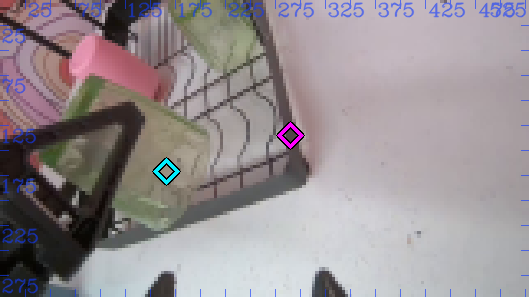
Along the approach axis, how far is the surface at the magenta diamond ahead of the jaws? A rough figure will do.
0.16 metres.
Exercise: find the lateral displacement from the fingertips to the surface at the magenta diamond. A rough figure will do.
Right 0.05 metres.
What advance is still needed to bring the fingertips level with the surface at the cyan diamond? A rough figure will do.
0.09 metres.
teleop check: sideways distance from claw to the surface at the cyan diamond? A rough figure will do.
Left 0.05 metres.
